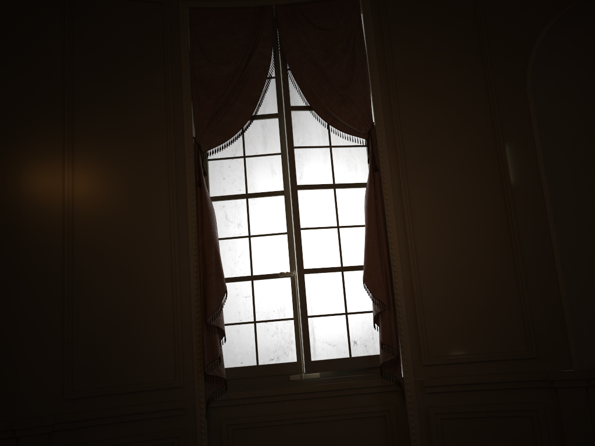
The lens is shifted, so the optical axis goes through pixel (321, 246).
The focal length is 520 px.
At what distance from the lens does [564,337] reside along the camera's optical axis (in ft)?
10.1

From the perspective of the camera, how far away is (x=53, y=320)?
3.17 meters

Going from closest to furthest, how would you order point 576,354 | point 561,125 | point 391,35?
1. point 576,354
2. point 561,125
3. point 391,35

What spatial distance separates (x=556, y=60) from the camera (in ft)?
11.4

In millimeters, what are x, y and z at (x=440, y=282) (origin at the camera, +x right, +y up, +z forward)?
(784, -236, 3399)

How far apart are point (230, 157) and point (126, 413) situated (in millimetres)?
1936

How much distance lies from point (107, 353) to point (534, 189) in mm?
2886

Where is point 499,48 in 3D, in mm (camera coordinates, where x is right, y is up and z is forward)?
(1196, 1332, 3459)

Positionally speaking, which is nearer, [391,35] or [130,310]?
[130,310]

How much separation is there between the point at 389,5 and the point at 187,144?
1.80 metres

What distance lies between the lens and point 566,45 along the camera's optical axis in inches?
136

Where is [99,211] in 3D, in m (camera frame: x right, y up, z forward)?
(-1.47, 0.23, 3.40)

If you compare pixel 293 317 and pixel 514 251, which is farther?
pixel 293 317

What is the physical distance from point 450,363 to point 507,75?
1930 millimetres

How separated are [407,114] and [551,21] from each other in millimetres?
1061

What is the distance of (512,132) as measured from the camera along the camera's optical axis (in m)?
3.35

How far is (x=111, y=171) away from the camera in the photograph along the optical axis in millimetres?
3480

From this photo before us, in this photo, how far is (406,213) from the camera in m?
3.51

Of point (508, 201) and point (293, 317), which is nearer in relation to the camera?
point (508, 201)

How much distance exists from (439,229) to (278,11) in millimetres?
2066

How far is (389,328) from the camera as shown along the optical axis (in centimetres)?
338

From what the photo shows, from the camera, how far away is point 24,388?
3.03m

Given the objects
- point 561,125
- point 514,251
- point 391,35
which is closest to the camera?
point 514,251
